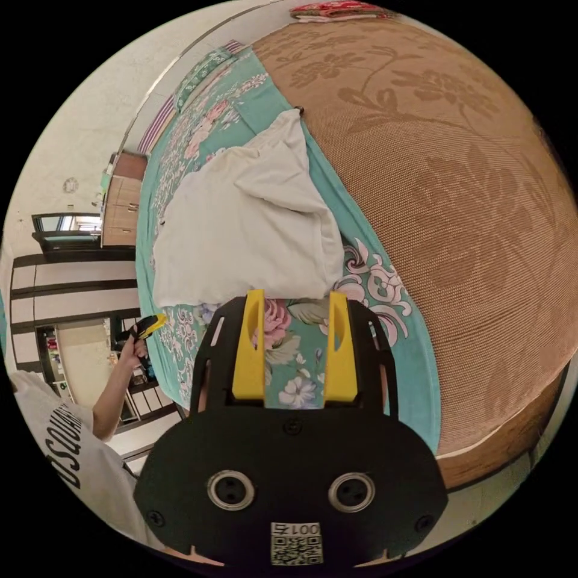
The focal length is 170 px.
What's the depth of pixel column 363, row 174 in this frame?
roughly 15.4 centimeters
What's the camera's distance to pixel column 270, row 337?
roughly 23.3 centimeters
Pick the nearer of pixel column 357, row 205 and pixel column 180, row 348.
pixel column 357, row 205
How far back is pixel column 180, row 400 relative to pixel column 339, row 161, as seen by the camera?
roughly 31.0 centimeters
